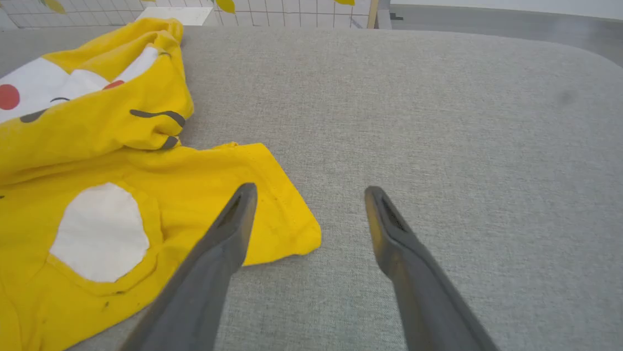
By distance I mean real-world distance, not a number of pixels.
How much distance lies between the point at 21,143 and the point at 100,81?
0.324ft

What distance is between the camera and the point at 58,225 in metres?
0.175

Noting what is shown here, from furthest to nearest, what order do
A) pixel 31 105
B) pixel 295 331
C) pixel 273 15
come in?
pixel 273 15, pixel 31 105, pixel 295 331

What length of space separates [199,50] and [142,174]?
0.562 feet

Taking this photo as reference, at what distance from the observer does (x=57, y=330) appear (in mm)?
151

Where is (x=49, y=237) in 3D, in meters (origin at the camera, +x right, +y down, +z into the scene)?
(-0.176, 0.042, 0.173)

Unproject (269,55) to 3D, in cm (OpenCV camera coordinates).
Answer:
(-4.4, -12.9, 28.9)

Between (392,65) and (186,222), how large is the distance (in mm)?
242

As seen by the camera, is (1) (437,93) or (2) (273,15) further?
(2) (273,15)

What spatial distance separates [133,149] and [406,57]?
0.271m

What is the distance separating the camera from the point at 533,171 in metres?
0.215

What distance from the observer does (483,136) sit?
0.228m

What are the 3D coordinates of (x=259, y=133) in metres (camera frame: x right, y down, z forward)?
(-0.042, -0.035, 0.224)

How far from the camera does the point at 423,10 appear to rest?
885 mm

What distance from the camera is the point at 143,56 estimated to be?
0.679ft

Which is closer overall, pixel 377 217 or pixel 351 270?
pixel 377 217

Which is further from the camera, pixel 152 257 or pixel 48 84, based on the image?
pixel 48 84

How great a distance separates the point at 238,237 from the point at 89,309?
0.148 m

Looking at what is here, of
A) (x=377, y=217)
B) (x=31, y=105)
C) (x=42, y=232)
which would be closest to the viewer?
(x=377, y=217)

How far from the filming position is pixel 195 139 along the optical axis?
22.1 centimetres

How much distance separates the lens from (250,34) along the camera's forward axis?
0.318 m

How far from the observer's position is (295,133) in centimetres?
22.3

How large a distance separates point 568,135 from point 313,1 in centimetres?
69.0
